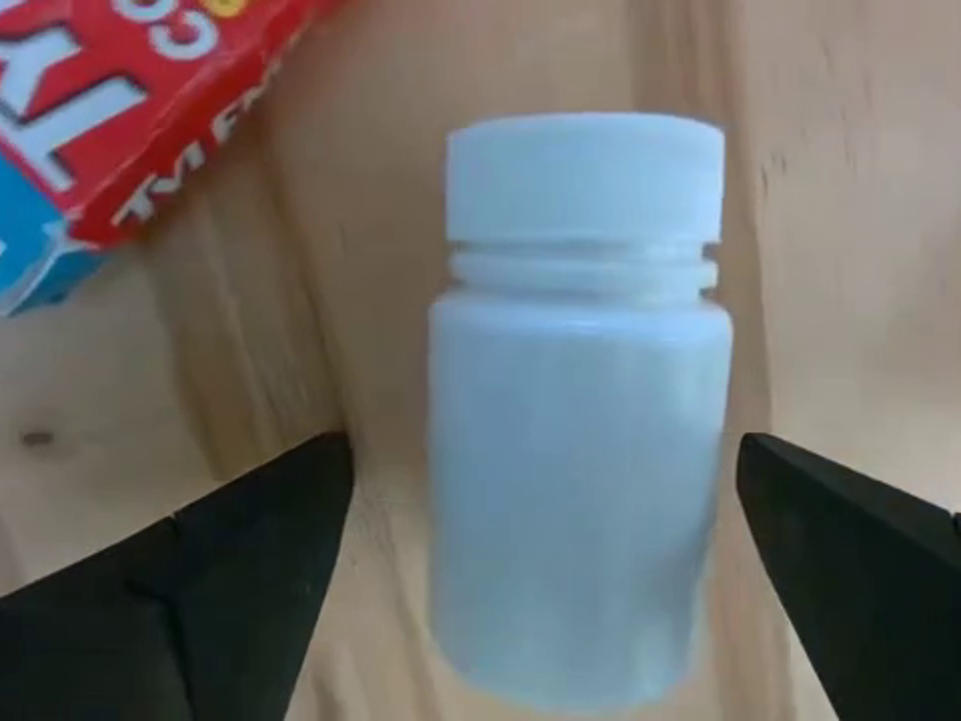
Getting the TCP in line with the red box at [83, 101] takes 6.0 centimetres to the left and 5.8 centimetres up.
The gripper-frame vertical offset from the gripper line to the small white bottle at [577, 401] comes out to 2.3 centimetres up.
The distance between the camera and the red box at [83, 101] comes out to 7.7 centimetres.
